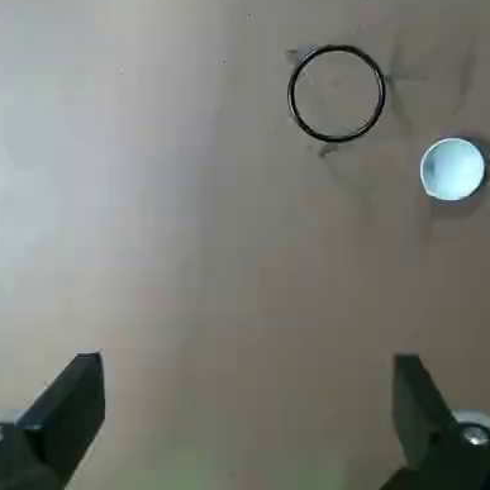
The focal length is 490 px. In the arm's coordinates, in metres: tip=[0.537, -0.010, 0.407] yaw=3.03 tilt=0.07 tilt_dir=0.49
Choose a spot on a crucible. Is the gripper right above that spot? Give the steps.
Crucible: pixel (452, 166)
Spot straight below the gripper: (293, 181)
Gap right in the image ≈ 0.173 m
Gap up in the image ≈ 0.017 m
Image right, in the arm's axes = (cos(yaw), sin(yaw)) = (cos(3.03), sin(3.03)) = (-0.994, 0.111)
Image up, in the arm's axes = (-sin(yaw), cos(yaw)) = (-0.111, -0.994)
Move = gap right * image right + gap up * image up = 0.173 * (-0.994, 0.111) + 0.017 * (-0.111, -0.994) = (-0.174, 0.002) m
Goal = tip + move = (0.537, -0.010) + (-0.174, 0.002) = (0.363, -0.008) m
Distance to move = sqrt((-0.174)^2 + 0.002^2) = 0.174 m
Lined up (within 0.02 m)? 0.174 >= 0.02, so no
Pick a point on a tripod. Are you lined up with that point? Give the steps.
Tripod: pixel (337, 95)
Spot straight below the gripper: (293, 181)
Gap right in the image ≈ 0.048 m
Gap up in the image ≈ 0.094 m
Image right, in the arm's axes = (cos(yaw), sin(yaw)) = (cos(3.03), sin(3.03)) = (-0.994, 0.111)
Image up, in the arm's axes = (-sin(yaw), cos(yaw)) = (-0.111, -0.994)
Move = gap right * image right + gap up * image up = 0.048 * (-0.994, 0.111) + 0.094 * (-0.111, -0.994) = (-0.058, -0.088) m
Goal = tip + move = (0.537, -0.010) + (-0.058, -0.088) = (0.479, -0.098) m
Distance to move = sqrt((-0.058)^2 + (-0.088)^2) = 0.105 m
Lined up (within 0.02 m)? 0.105 >= 0.02, so no
